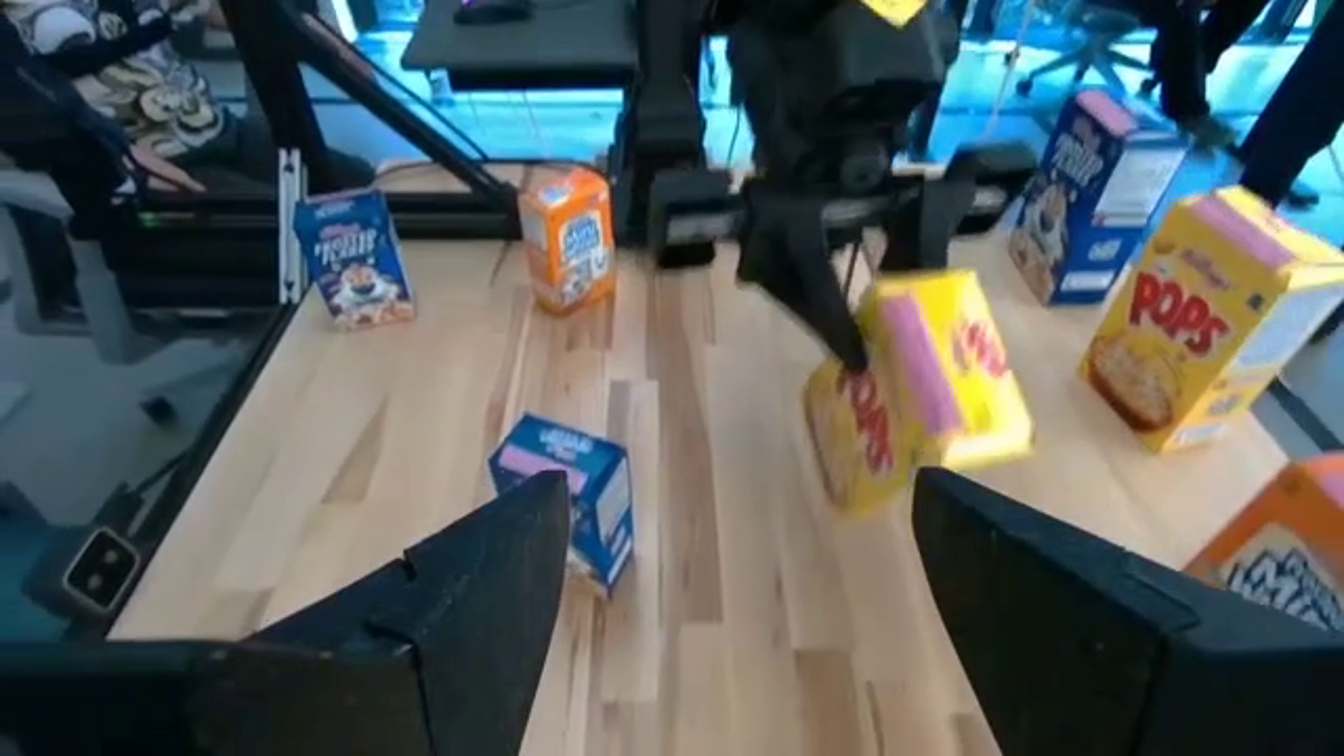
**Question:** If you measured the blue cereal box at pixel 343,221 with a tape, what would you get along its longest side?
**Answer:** ~5.1 in

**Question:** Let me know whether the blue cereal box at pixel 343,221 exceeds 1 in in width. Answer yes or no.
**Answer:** Yes

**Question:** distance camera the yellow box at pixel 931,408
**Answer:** ~9.3 in

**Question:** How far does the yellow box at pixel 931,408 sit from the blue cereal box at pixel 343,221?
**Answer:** ~21.1 in

